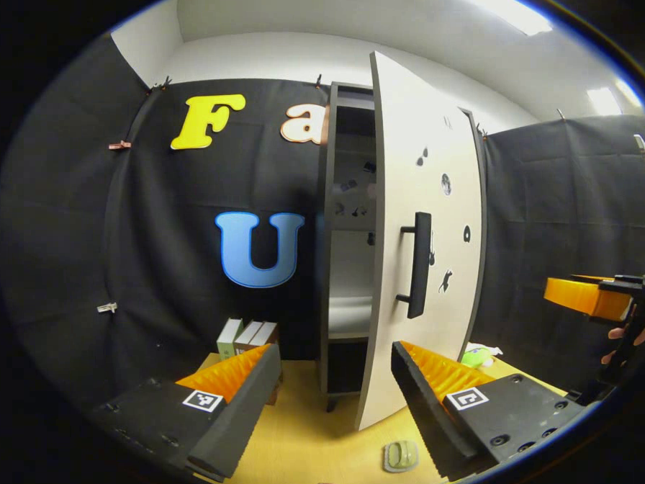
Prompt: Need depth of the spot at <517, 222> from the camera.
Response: From the viewpoint of this photo, the spot at <517, 222> is 96.3 cm away.

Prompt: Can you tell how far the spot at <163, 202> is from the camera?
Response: Relative to the camera, the spot at <163, 202> sits at a depth of 72.9 cm.

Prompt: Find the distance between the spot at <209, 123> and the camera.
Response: The spot at <209, 123> sits 76.3 cm from the camera.

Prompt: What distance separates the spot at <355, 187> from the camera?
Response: From the lens, the spot at <355, 187> is about 80.3 cm away.

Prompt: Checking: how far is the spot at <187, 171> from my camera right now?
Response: The distance from the camera to the spot at <187, 171> is 75.4 cm.

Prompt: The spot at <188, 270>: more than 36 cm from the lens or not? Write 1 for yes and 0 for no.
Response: 1

